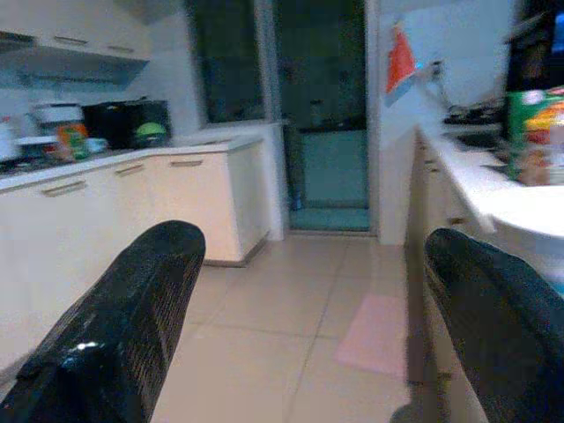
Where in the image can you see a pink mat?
(380, 331)

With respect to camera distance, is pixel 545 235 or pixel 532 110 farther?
pixel 532 110

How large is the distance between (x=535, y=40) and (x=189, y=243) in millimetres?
953

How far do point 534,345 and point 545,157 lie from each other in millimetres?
611

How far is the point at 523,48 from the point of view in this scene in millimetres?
829

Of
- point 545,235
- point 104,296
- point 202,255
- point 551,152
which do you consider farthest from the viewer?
point 551,152

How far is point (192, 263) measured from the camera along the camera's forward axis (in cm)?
9.1

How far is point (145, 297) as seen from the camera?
0.068m

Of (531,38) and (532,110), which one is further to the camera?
(531,38)

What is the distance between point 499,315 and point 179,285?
6.8 centimetres

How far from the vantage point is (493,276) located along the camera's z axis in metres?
0.074

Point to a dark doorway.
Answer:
(322, 115)

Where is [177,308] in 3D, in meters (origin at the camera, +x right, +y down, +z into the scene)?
(-0.025, 0.023, 0.083)

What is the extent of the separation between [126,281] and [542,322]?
7.7cm

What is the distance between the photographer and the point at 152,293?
0.070 m

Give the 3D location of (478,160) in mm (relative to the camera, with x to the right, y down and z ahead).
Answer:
(476, -121, 879)

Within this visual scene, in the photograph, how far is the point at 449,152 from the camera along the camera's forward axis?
39.39 inches

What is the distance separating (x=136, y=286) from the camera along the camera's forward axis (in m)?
0.068

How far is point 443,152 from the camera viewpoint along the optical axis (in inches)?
39.25
